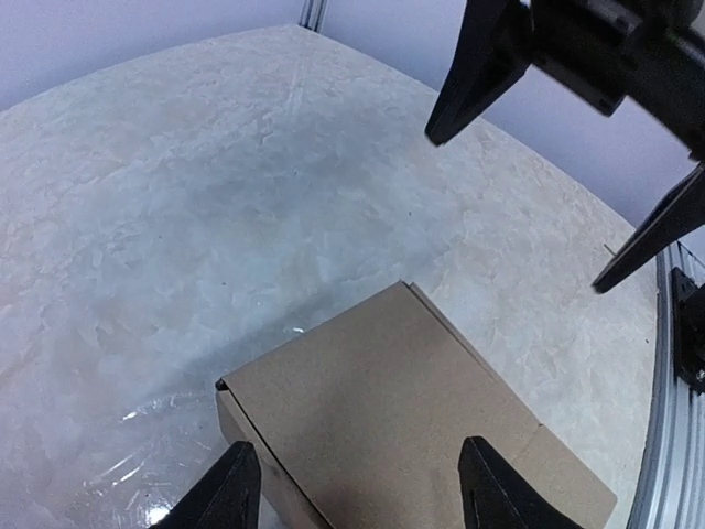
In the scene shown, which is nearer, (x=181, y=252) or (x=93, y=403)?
(x=93, y=403)

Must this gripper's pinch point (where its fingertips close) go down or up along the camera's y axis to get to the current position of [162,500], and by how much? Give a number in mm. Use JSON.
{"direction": "down", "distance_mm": 65}

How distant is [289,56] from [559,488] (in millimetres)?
566

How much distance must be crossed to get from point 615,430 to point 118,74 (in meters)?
0.629

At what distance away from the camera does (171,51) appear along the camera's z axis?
1.450ft

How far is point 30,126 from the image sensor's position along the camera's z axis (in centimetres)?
28.8

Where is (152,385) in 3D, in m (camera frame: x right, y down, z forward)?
(-0.110, 0.065, 0.187)

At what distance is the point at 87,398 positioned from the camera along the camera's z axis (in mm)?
169

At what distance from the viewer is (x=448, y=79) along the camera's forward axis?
0.472 ft

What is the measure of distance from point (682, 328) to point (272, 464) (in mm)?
450

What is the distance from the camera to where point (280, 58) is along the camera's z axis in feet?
1.593

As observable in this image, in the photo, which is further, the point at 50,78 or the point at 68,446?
the point at 50,78

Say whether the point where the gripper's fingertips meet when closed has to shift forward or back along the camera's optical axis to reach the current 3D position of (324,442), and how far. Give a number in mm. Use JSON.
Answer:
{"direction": "forward", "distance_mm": 40}

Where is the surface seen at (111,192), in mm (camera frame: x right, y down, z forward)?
(-191, -58, 263)

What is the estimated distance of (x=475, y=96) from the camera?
14.7 centimetres

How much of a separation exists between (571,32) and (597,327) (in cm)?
27.1

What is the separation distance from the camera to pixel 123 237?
24.1cm

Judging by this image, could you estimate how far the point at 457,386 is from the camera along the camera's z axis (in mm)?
162

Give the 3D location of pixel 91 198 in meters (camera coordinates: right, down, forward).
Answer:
(-0.205, -0.052, 0.254)

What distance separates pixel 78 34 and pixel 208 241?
36.5cm

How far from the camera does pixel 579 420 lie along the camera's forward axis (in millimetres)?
238

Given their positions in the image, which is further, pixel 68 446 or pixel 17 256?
pixel 17 256

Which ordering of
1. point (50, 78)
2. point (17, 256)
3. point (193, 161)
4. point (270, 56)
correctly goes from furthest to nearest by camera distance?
point (270, 56) > point (50, 78) > point (193, 161) > point (17, 256)

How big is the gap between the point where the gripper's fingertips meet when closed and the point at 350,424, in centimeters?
4.8

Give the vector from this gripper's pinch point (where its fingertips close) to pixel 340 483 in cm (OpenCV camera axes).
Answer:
(-0.6, 2.8, 3.1)

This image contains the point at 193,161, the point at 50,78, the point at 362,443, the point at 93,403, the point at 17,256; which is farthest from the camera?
the point at 50,78

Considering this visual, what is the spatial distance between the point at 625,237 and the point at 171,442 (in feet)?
1.769
